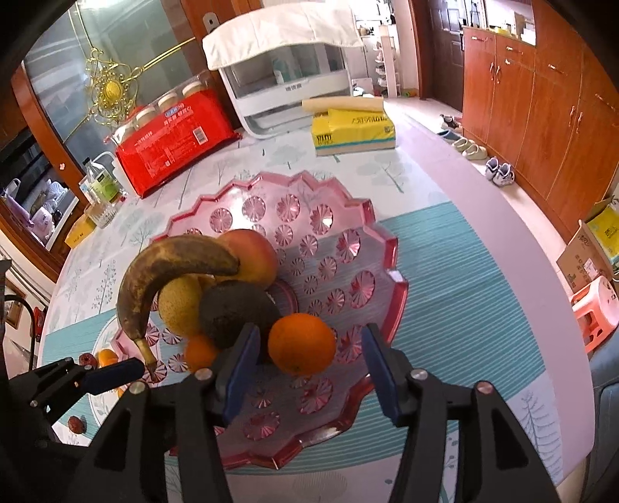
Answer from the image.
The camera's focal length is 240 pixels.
What depth would a depth sensor at the camera report for the surface at column 182, row 264 in cm? Round it.
16 cm
How much further away from here is the surface at column 500, row 358 than the surface at column 225, row 423 in cm? Round it.
9 cm
How far from the camera would you say the surface at column 459, row 167 is in cm? Round it.
29 cm
Going by depth from the camera, is the surface at column 218, row 135 the nearer one relative to the surface at column 232, row 307?
no
